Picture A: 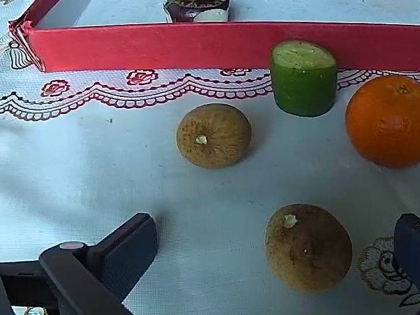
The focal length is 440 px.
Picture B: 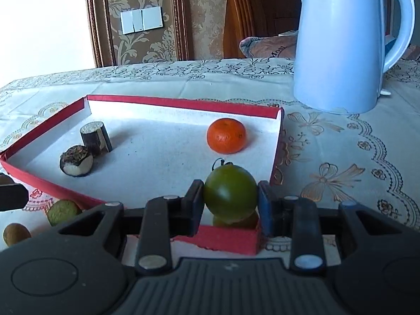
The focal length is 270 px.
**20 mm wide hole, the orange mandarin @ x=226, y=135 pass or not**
No

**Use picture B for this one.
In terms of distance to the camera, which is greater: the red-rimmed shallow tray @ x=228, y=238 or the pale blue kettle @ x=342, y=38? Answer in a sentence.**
The farther one is the pale blue kettle.

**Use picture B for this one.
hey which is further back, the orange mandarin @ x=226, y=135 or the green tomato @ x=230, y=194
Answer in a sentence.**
The orange mandarin lies farther out.

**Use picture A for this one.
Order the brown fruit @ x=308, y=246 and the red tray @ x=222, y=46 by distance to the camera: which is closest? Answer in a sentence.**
The brown fruit is closest.

